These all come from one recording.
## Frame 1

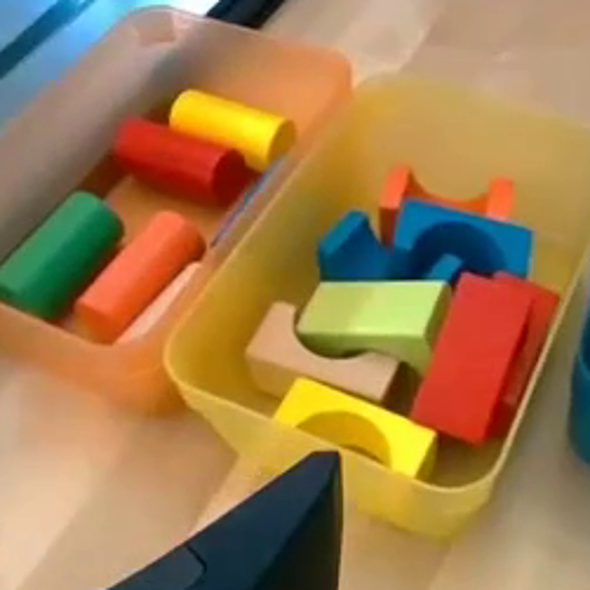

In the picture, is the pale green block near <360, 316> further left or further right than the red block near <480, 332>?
Left.

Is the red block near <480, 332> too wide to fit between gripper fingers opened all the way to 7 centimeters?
Nope.

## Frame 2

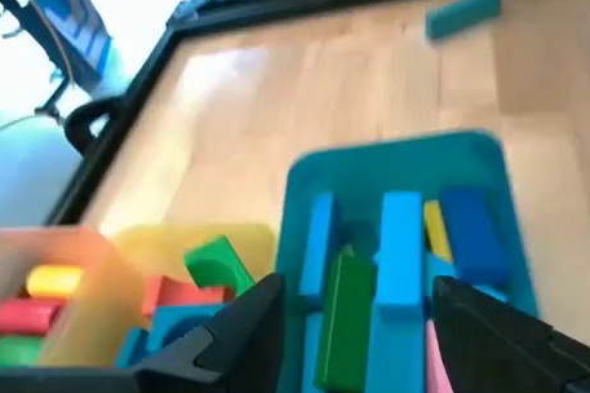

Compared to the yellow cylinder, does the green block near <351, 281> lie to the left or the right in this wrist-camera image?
Right.

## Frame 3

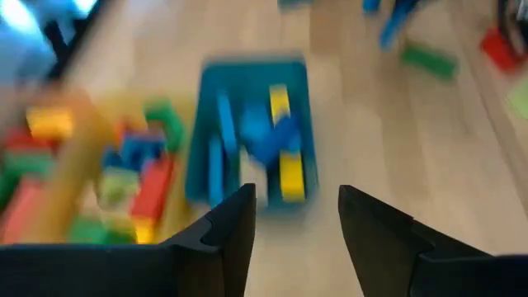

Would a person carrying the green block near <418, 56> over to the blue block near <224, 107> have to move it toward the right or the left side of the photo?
Left.

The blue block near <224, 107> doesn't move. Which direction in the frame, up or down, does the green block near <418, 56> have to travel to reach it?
Down.

